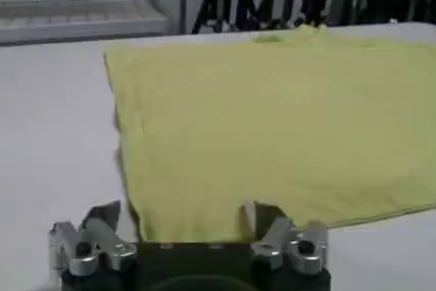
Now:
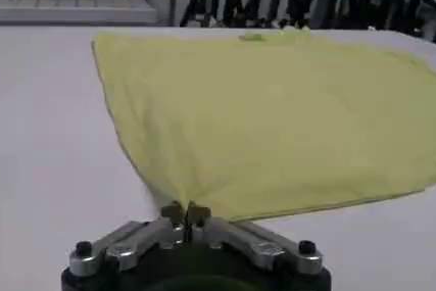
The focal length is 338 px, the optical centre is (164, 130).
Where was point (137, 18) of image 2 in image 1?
[148, 28]
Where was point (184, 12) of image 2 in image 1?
[195, 19]
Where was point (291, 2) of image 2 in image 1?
[306, 0]
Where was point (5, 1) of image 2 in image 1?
[18, 21]
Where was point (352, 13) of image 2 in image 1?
[371, 7]
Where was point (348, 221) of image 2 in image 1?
[386, 239]
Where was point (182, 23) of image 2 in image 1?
[194, 30]
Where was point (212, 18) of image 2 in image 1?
[225, 23]
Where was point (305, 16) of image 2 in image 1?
[322, 14]
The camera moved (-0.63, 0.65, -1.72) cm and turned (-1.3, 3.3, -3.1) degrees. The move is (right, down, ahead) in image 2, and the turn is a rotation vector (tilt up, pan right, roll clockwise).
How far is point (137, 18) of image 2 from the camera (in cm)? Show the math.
Match in image 1: (148, 28)
Lens distortion: small
With the camera's turn undone = (148, 28) rotated by (1.3, -3.3, 3.1) degrees = (134, 18)
Shift in x = 134 − 137 = -3 px, too small to triangulate
Estimated depth ≈ 101.8 cm
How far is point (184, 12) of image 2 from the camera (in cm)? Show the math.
Match in image 1: (195, 19)
Lens distortion: small
With the camera's turn undone = (195, 19) rotated by (1.3, -3.3, 3.1) degrees = (182, 12)
Shift in x = 182 − 184 = -2 px, too small to triangulate
Estimated depth ≈ 144.1 cm
